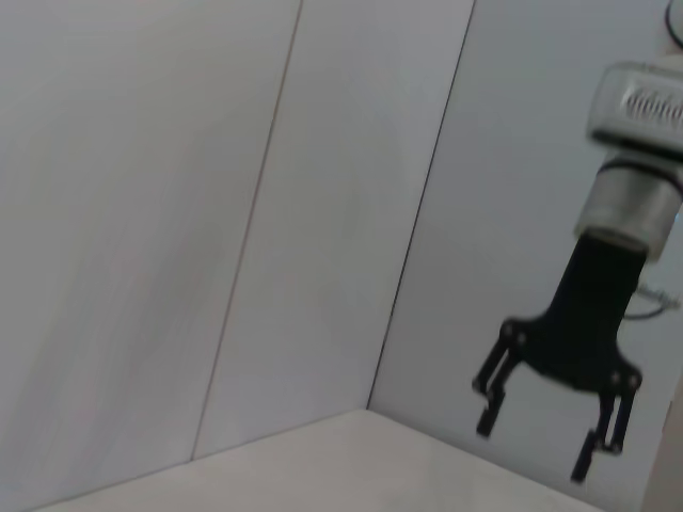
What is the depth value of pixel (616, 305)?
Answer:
18.9 inches
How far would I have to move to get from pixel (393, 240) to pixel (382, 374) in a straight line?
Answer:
8.3 inches
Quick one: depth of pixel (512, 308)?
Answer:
36.0 inches
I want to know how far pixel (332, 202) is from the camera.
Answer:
29.7 inches
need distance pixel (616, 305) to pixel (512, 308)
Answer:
17.3 inches
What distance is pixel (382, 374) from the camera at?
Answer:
38.9 inches
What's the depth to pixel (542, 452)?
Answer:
35.1 inches
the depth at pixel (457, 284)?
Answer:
37.3 inches
